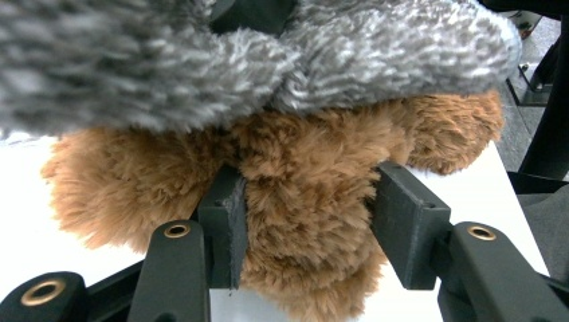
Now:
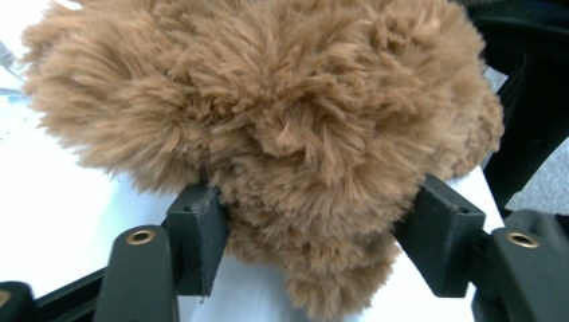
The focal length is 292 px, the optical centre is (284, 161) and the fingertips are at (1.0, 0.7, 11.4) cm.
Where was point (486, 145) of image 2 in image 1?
[486, 139]
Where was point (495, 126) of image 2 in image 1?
[494, 122]
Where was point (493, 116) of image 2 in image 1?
[490, 114]
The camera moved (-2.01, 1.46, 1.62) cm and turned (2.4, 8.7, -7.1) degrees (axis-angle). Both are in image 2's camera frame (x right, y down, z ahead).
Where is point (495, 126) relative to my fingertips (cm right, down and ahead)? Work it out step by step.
In image 1: (494, 122)
Lens distortion: small
Corrected for the turn = (494, 122) rotated by (-2.4, -8.7, 7.1) degrees = (435, 159)
Parallax in x = 435 − 495 = -60 px
Pixels from centre = 435 − 284 = 151 px
Depth = (focal length × move right − pixels from centre × move ahead) / parallax = (292 × (-2.01) − 151 × 1.62) / (-60) = (-586.92 − 244.62) / (-60) = -831.54 / (-60) = 13.9 cm
Right of the camera ≈ 10.2 cm
Down from the camera ≈ -1.7 cm
Offset = (right, down, depth) − fingertips = (10.2, -1.7, 13.9) − (1.0, 0.7, 11.4) = (9.2, -2.4, 2.5) cm
Between the fingers? no
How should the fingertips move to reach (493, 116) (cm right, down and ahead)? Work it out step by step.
In image 1: (490, 114)
Lens distortion: small
Corrected for the turn = (490, 114) rotated by (-2.4, -8.7, 7.1) degrees = (432, 151)
Parallax in x = 432 − 493 = -61 px
Pixels from centre = 432 − 284 = 148 px
Depth = (focal length × move right − pixels from centre × move ahead) / parallax = (292 × (-2.01) − 148 × 1.62) / (-61) = (-586.92 − 239.76) / (-61) = -826.68 / (-61) = 13.6 cm
Right of the camera = (x − centre x) × depth / focal length = (493 − 284) × 13.6 / 292 = 9.7 cm
Down from the camera = (y − centre y) × depth / focal length = (116 − 161) × 13.6 / 292 = -2.1 cm
Offset = (right, down, depth) − fingertips = (9.7, -2.1, 13.6) − (1.0, 0.7, 11.4) = (8.7, -2.8, 2.2) cm
Between the fingers? no
